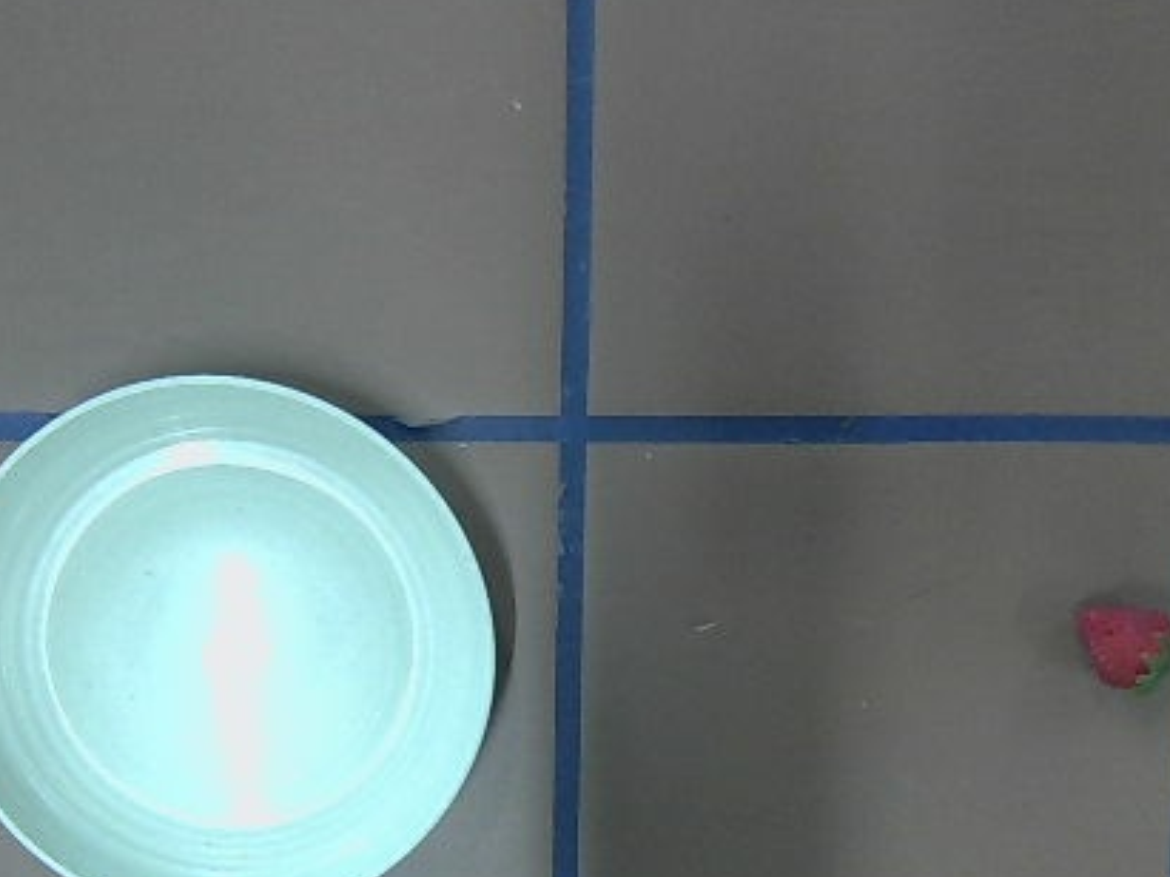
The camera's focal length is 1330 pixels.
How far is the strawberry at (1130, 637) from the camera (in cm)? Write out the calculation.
Physical span ~ 3.0 cm
Edge pixels: (1125, 686), (1134, 607)
Span in the image = sqrt((1134 - 1125)**2 + (686 - 607)**2) = 80 px
Depth = focal length * physical span / span in the image = 1330 * 3.0 / 80 = 49.9 cm
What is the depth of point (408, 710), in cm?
49.0
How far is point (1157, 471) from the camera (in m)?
0.49
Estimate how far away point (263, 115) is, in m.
0.46
